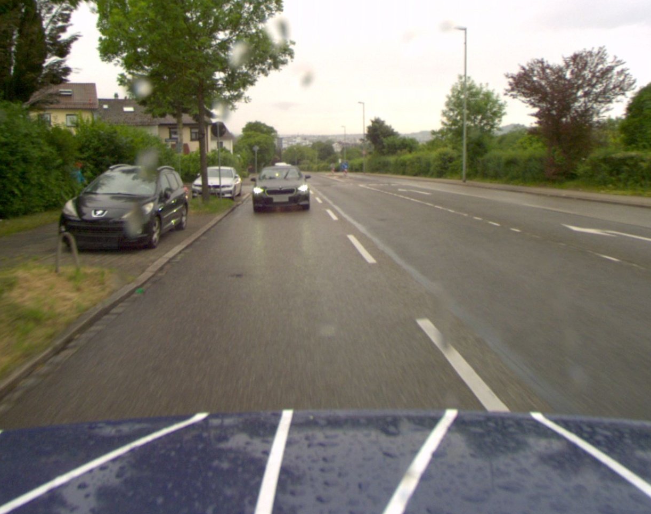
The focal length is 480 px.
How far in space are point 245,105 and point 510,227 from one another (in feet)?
34.9

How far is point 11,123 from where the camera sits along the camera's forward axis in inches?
428

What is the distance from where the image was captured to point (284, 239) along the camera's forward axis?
10.6m

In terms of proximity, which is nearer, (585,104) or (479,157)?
(585,104)

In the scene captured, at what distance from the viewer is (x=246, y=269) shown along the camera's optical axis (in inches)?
311

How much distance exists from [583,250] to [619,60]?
728 inches

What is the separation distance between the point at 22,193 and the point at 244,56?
27.9 feet

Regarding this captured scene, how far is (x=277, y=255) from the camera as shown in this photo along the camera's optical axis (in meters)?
8.71

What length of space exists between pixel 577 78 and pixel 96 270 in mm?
23942

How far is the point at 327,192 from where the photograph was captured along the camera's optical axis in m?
24.3

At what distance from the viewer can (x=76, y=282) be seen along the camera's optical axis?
6.25 m

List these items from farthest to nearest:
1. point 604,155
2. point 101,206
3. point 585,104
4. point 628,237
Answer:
point 585,104 > point 604,155 > point 628,237 > point 101,206

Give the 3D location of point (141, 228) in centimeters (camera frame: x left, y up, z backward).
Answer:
(325, 50, -832)

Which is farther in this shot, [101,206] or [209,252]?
[209,252]

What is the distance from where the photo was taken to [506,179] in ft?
97.2

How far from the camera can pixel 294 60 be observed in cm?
1599

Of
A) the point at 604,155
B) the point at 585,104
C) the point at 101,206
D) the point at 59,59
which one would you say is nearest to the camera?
the point at 101,206

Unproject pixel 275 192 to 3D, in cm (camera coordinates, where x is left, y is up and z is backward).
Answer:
(165, 209, -1523)

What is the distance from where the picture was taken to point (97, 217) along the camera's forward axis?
26.5ft

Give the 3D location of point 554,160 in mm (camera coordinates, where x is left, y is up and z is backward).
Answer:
(-11232, 4878, -24409)

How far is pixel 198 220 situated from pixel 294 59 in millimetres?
6559

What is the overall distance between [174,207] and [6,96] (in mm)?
8676

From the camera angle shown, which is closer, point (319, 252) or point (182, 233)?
point (319, 252)
